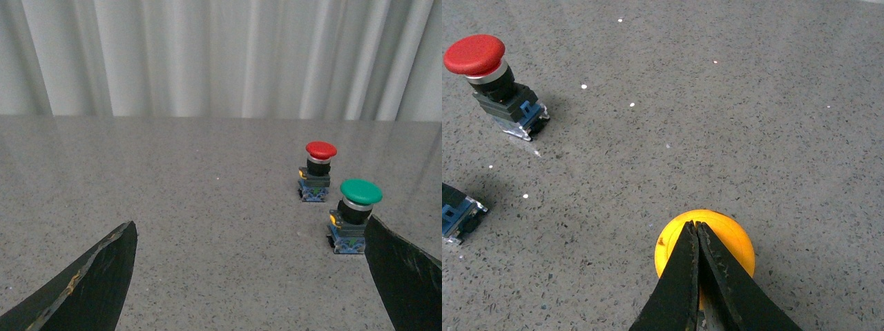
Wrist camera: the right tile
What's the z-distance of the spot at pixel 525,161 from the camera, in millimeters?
227 mm.
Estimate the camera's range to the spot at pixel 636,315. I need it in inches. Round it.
6 in.
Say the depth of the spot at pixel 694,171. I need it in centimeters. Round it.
21 cm.
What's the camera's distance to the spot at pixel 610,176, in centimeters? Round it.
22 cm.
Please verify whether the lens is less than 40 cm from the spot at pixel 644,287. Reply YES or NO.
YES.
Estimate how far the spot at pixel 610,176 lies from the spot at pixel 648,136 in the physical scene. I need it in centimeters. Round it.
5 cm.
